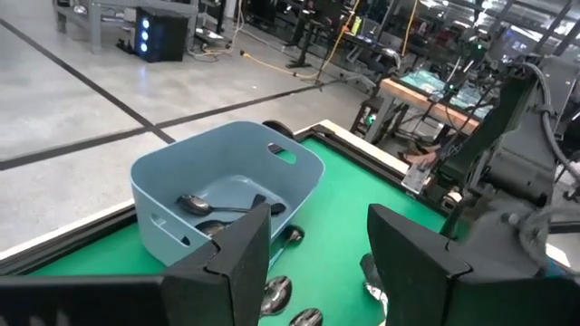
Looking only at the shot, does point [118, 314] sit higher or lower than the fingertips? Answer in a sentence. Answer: Point [118, 314] is lower in the shot.
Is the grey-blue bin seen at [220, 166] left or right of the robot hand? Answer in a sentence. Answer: Measured against the claw, the grey-blue bin seen at [220, 166] lies left.
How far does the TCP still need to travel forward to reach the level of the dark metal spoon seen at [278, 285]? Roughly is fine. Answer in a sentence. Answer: Looking down the gripper's axis, the fingertips are behind the dark metal spoon seen at [278, 285] by 21 cm.
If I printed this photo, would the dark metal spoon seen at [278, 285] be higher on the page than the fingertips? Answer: No.
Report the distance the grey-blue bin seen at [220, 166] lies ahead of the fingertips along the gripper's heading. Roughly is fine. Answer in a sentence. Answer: The forward offset of the grey-blue bin seen at [220, 166] from the gripper's fingertips along the approach axis is 40 cm.
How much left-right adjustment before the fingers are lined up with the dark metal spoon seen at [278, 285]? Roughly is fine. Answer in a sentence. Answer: Seen from the wrist camera, the dark metal spoon seen at [278, 285] is offset from the fingertips by 3 cm to the left.
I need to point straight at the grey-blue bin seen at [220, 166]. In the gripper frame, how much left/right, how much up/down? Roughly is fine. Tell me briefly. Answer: It's 14 cm to the left and 13 cm down.
